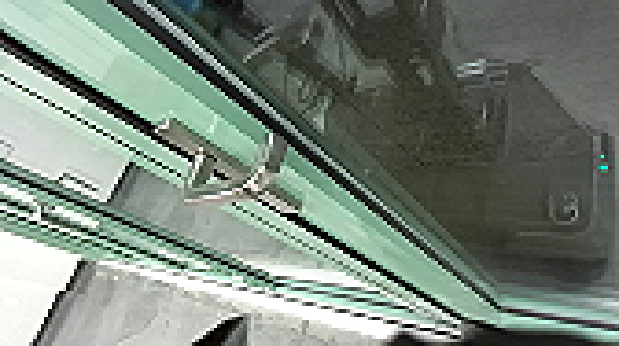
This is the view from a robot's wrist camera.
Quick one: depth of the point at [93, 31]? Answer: From the viewpoint of this photo, the point at [93, 31] is 9.3 in away.
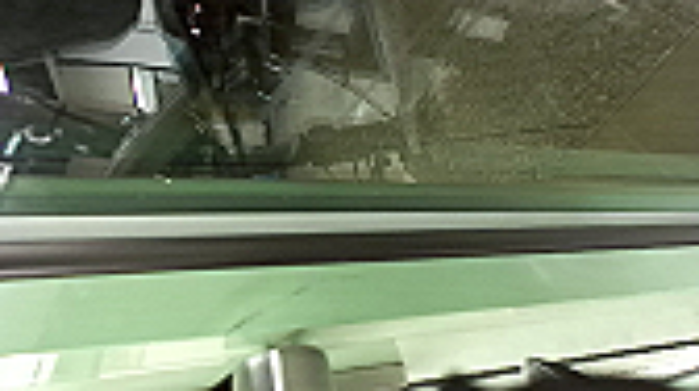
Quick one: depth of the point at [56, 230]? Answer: From the viewpoint of this photo, the point at [56, 230] is 5.5 in away.
